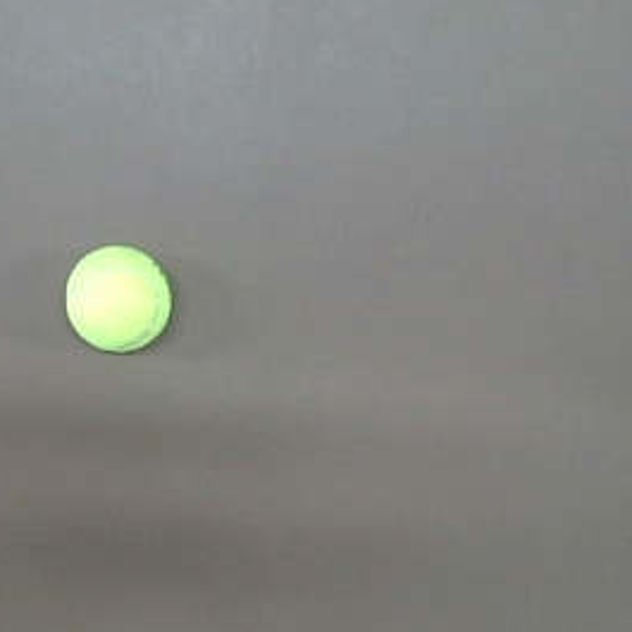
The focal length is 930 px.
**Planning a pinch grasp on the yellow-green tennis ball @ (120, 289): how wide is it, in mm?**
roughly 62 millimeters

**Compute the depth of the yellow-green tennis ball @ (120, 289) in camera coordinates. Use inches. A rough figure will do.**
roughly 22 inches

